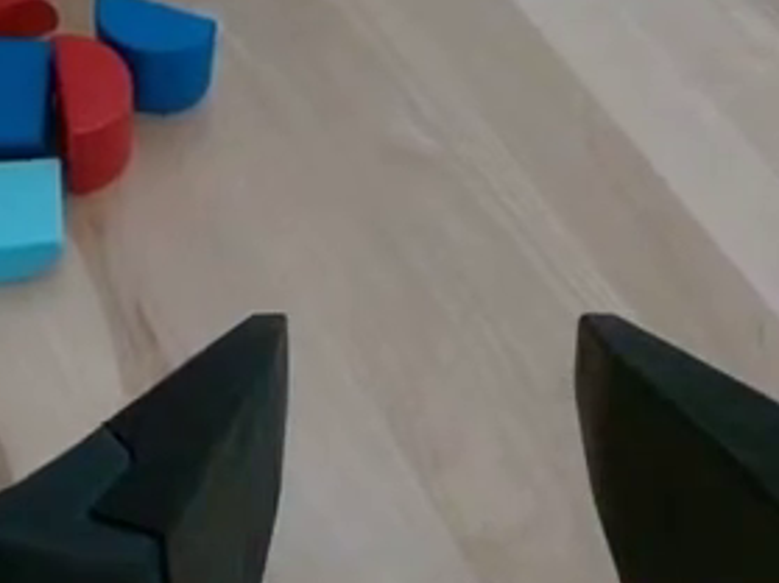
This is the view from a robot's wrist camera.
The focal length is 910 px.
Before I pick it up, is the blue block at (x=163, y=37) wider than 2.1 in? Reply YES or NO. NO
